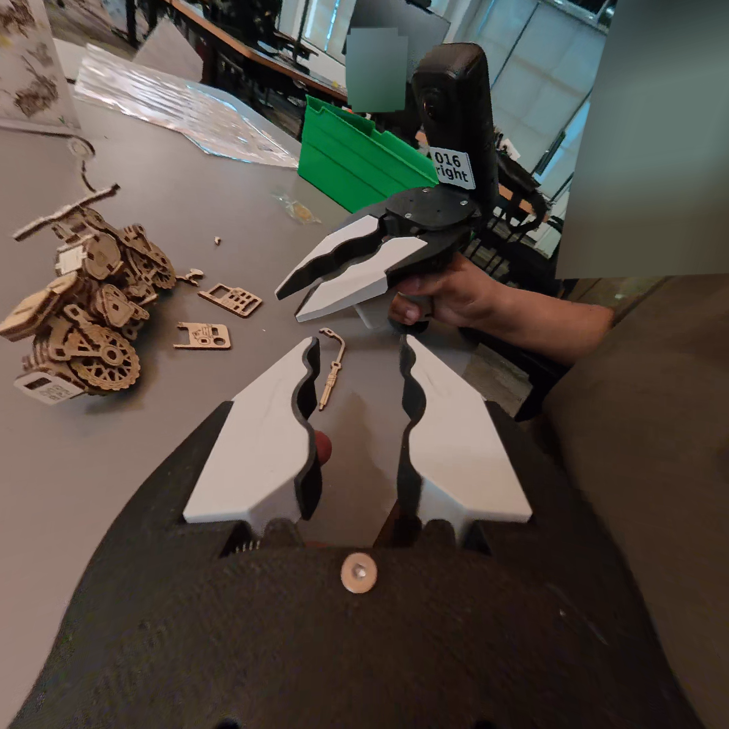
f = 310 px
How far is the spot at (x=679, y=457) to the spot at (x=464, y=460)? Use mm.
164
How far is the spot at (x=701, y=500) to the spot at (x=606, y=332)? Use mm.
212
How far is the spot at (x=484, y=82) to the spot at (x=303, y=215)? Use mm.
266
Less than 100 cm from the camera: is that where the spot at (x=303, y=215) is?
Yes.
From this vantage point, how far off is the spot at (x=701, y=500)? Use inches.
5.6
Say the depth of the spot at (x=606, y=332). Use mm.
309
